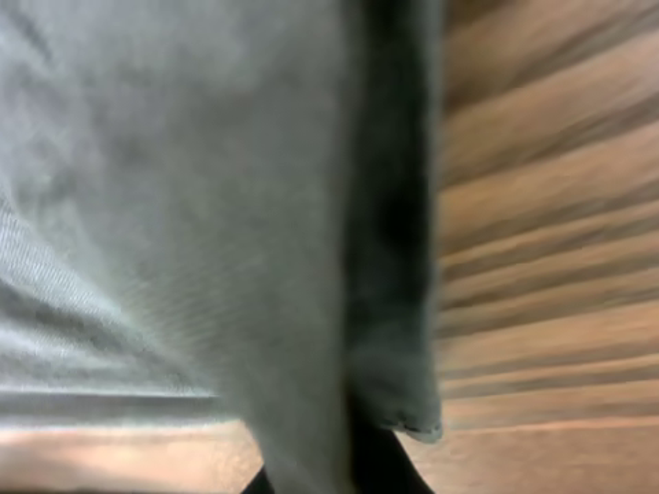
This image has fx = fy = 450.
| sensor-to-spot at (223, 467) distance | 16 cm |
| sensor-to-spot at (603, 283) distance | 6 cm |
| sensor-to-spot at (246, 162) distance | 6 cm |
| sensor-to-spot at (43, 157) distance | 6 cm |
